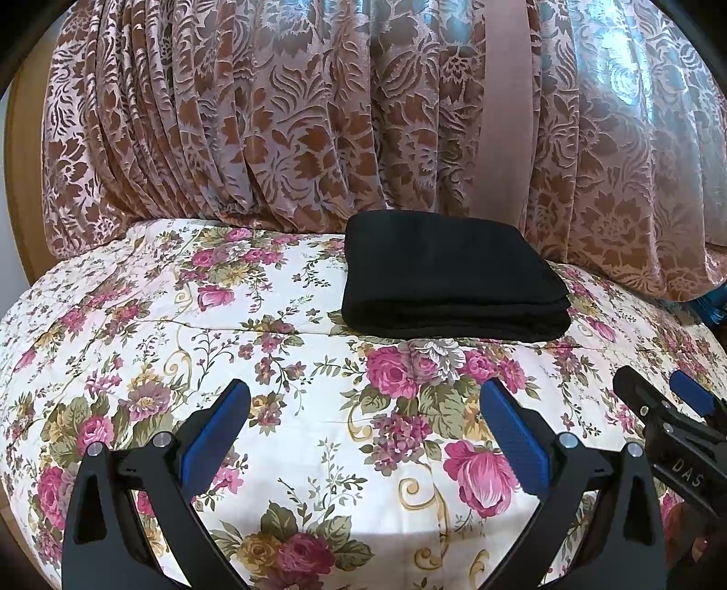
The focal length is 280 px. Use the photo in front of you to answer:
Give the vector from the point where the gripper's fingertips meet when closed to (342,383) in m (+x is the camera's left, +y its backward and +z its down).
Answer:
(0.017, -0.109, 0.035)

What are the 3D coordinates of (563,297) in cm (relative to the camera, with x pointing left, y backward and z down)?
(-25.3, -28.6, -0.9)

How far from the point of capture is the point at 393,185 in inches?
18.95

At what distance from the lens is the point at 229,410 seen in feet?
0.29

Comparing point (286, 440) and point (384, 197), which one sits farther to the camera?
point (384, 197)

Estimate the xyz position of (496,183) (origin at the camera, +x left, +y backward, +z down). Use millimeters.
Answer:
(-236, -418, -213)

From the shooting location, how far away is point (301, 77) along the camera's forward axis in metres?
0.33

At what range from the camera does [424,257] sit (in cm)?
32.0

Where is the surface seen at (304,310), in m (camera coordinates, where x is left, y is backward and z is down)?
(0.069, -0.323, 0.007)

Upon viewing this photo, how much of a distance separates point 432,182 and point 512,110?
195 millimetres

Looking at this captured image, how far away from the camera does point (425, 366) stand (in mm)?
259

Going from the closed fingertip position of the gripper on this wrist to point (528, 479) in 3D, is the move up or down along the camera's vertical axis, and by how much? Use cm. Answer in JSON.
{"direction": "down", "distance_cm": 1.9}

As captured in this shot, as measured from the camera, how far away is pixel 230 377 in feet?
0.78

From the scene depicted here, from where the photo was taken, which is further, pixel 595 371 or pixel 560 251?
pixel 560 251

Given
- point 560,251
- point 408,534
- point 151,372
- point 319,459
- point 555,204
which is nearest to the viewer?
point 408,534

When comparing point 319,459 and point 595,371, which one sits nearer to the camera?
point 319,459

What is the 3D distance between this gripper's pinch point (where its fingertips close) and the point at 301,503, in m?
0.11

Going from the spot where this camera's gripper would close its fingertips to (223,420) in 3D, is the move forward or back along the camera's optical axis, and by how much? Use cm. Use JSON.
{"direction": "back", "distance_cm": 4.8}

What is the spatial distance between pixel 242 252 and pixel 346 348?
0.28m

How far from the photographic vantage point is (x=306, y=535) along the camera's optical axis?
0.426ft

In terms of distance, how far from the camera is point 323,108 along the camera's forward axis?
14.72 inches

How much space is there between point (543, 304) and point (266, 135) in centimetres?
49.3

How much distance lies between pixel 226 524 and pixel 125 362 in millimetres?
228

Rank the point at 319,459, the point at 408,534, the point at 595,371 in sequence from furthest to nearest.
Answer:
the point at 595,371
the point at 319,459
the point at 408,534

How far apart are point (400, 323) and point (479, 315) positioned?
86 mm

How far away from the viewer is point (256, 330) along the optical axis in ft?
0.94

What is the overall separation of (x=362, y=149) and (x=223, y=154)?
25.3 cm
